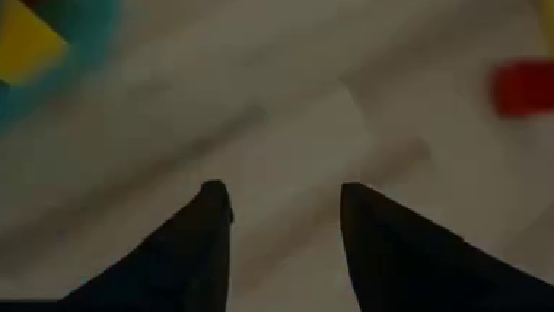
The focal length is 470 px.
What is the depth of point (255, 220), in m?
0.253
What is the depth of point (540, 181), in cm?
29.3
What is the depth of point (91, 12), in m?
0.245
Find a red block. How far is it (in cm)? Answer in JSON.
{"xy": [529, 88], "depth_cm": 27.2}
